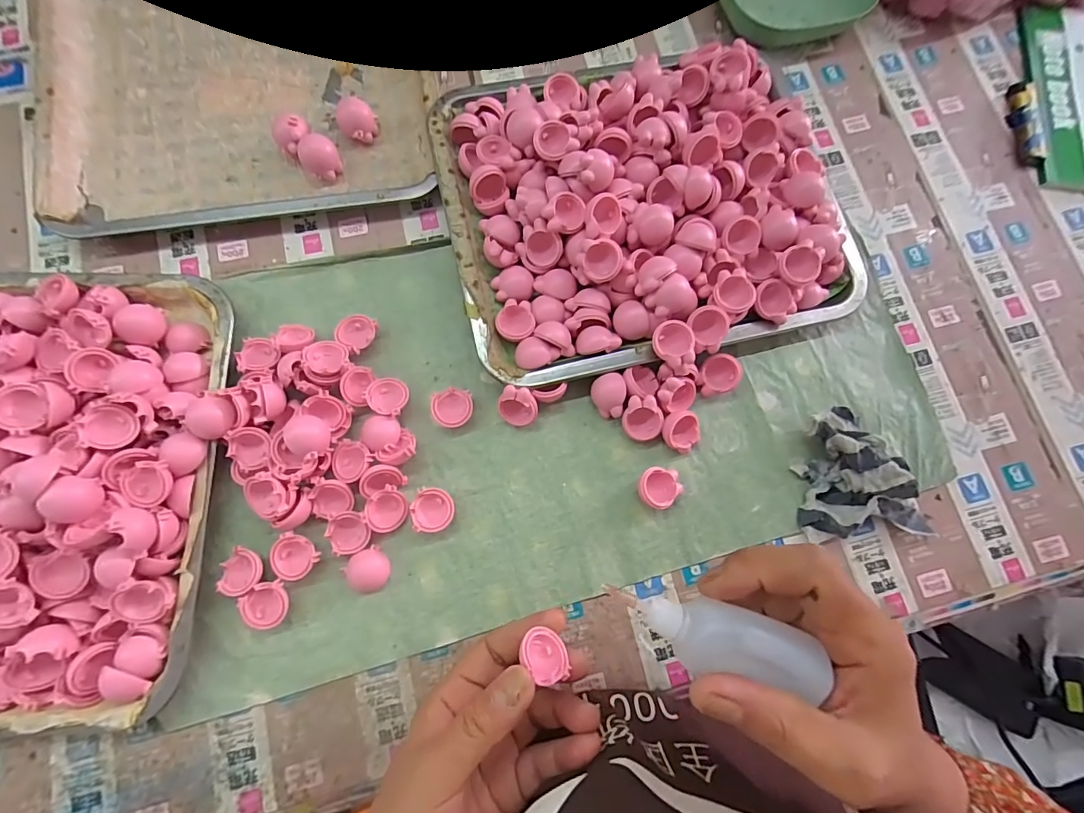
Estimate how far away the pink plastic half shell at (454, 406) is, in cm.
35.0
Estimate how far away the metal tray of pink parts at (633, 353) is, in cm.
36.6
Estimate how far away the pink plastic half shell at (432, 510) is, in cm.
33.2
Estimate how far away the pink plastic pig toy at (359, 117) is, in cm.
38.8
